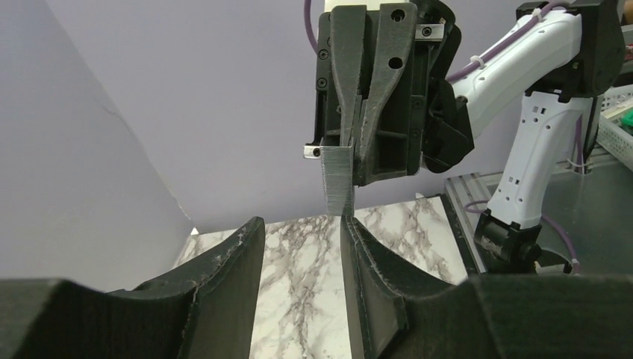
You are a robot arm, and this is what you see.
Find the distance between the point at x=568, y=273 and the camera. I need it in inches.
Its depth is about 21.8 in.
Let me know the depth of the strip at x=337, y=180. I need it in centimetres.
It's 13.7 cm away.
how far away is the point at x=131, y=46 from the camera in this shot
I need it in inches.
27.5 in or so.
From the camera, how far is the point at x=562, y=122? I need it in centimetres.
Its depth is about 41.8 cm.
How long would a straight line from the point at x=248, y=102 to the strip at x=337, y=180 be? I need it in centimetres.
approx 66.7 cm
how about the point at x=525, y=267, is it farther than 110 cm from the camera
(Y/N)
N
